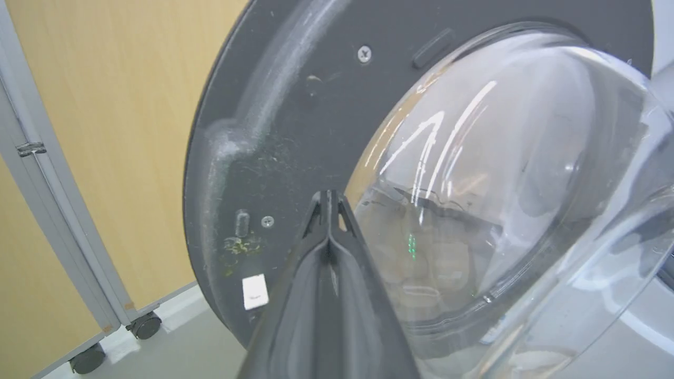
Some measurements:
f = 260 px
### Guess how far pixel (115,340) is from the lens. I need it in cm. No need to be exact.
60

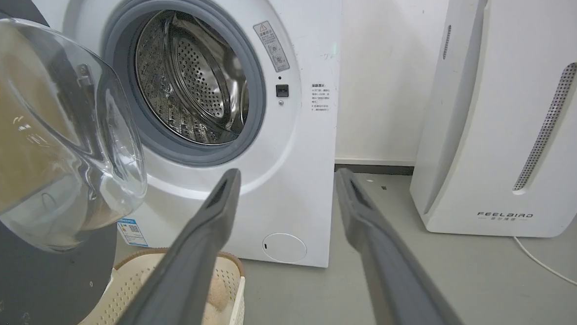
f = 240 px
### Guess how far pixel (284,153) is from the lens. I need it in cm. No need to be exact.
49

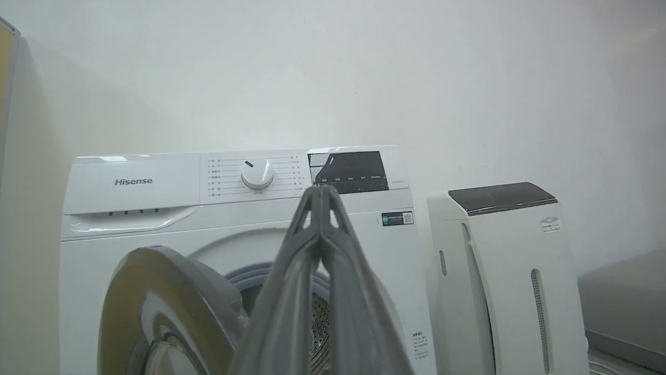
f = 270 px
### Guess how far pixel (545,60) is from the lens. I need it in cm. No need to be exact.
125

